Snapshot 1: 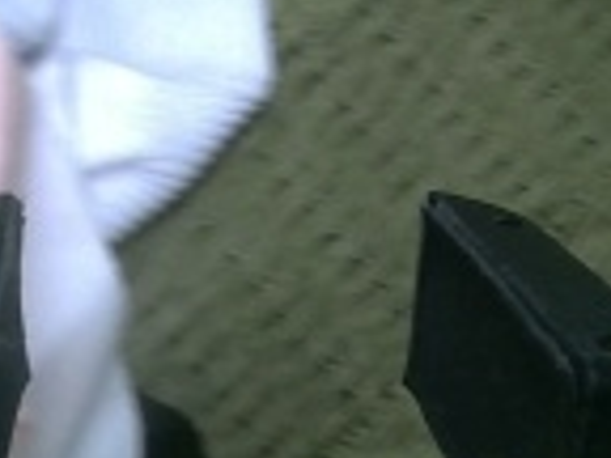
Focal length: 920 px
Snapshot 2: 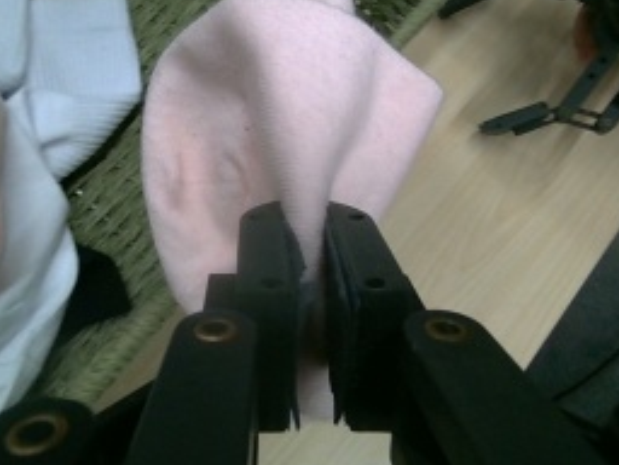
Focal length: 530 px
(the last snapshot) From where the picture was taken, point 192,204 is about 14.0 cm away.
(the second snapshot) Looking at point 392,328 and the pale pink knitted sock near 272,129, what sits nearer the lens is point 392,328.
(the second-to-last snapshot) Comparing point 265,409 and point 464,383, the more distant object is point 265,409.
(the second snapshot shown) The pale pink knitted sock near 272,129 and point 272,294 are 4.6 cm apart.
